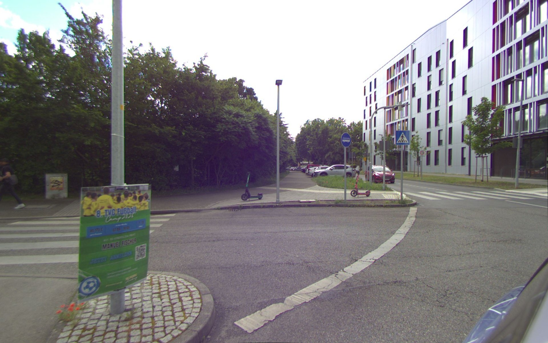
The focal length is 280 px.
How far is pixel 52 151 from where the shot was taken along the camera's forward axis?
13553 millimetres

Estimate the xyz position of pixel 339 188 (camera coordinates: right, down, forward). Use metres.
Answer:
(4.24, 1.19, 17.35)

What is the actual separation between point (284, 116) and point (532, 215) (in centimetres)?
2519

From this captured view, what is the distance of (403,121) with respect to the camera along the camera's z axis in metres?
51.9

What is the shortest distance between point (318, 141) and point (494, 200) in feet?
126

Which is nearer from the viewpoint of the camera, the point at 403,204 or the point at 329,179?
the point at 403,204

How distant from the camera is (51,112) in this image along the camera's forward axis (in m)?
11.7

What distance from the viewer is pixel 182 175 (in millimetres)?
18749

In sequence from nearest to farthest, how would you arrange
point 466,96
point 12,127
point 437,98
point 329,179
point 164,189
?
point 12,127, point 164,189, point 329,179, point 466,96, point 437,98

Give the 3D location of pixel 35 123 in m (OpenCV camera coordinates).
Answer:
(-10.81, -1.98, 13.05)

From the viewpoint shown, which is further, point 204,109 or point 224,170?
point 224,170

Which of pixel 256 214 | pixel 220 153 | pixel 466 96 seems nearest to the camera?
pixel 256 214

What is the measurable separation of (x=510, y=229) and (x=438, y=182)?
64.7 ft

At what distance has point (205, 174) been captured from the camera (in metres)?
19.1

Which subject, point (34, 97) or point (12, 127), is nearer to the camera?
point (12, 127)

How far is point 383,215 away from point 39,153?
15958mm

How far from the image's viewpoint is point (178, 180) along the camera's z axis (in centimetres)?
1875

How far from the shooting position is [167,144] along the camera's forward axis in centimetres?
1657

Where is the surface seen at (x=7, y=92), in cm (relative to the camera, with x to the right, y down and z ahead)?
(-1179, -327, 1270)

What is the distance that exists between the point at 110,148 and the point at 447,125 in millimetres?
41557

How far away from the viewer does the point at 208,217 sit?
9.28 meters

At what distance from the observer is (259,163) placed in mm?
23068

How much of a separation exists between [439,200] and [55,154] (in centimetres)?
1788
